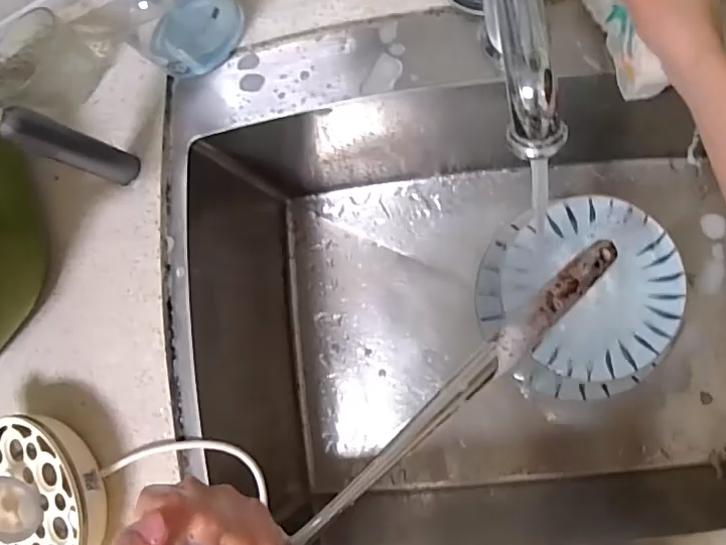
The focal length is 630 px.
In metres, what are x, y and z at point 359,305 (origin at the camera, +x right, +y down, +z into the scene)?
(-0.004, 0.035, 0.677)

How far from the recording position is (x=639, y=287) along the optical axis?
1.770 ft

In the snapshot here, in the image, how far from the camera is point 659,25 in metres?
0.333

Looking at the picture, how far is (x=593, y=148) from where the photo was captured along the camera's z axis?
0.643 m

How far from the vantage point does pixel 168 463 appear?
19.55 inches

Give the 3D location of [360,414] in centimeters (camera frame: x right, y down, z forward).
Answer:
(-0.4, 15.4, 67.4)

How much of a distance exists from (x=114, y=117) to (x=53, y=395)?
10.22 inches

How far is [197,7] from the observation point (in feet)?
1.674

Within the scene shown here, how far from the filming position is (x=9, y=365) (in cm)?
56.3

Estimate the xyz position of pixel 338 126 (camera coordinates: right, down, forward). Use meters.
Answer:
(-0.033, -0.164, 0.694)

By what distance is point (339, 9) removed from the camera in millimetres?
502

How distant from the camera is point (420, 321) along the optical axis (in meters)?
0.658

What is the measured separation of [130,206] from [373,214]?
0.880 ft

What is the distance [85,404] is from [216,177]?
0.234 metres

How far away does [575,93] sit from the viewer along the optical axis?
65.0 cm
